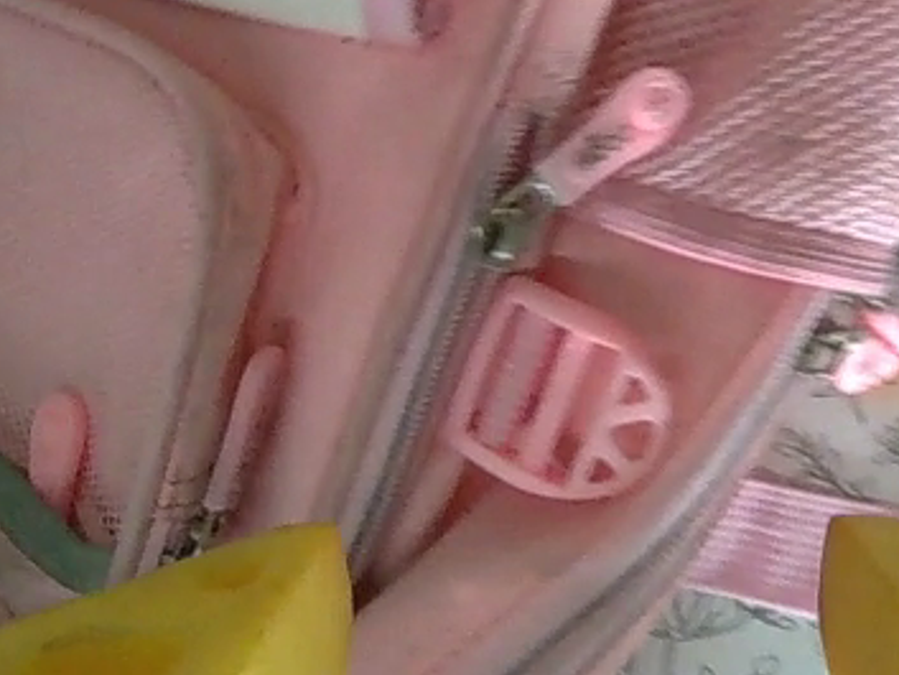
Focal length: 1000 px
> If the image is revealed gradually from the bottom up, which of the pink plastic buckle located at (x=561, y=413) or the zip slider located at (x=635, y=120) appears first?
The pink plastic buckle.
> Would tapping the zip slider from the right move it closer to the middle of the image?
Yes.
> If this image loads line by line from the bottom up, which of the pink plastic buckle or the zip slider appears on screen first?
The pink plastic buckle.
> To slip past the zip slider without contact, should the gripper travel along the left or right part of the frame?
Left.
